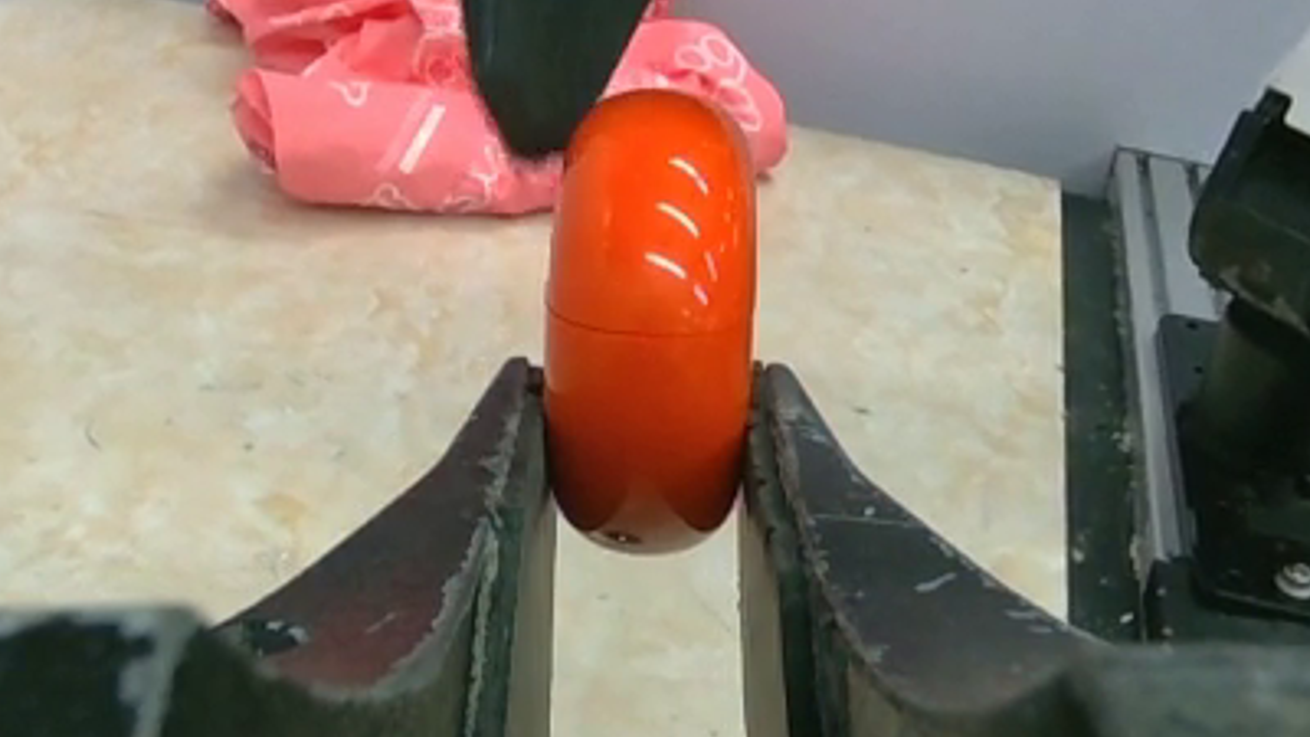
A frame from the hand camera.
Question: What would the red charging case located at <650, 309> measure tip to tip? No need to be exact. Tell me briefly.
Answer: Approximately 5 cm.

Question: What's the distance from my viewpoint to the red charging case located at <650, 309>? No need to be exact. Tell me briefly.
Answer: Its depth is about 12 cm.

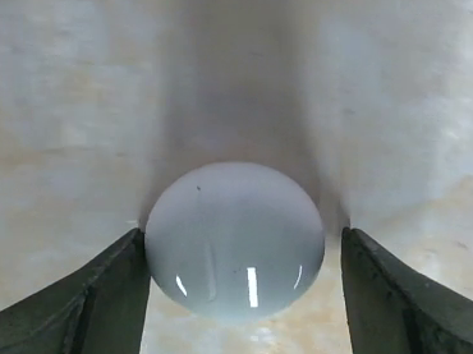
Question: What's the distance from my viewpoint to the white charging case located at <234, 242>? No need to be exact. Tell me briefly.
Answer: Its depth is about 13 cm.

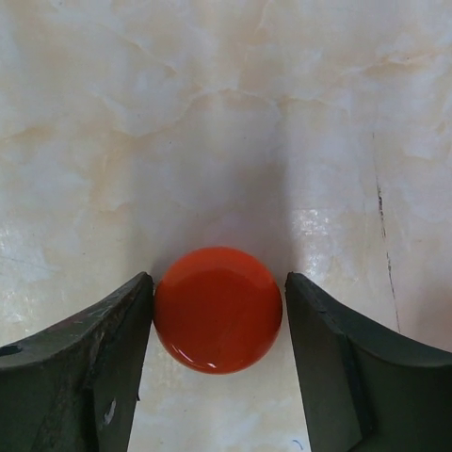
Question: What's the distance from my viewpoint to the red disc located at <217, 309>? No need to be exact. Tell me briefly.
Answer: Its depth is about 13 cm.

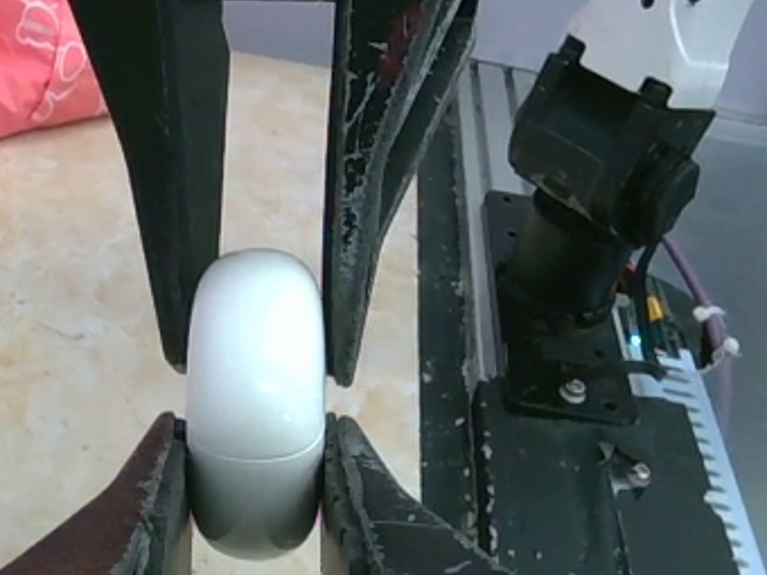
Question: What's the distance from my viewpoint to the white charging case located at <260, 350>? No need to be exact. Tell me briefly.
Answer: Its depth is about 13 cm.

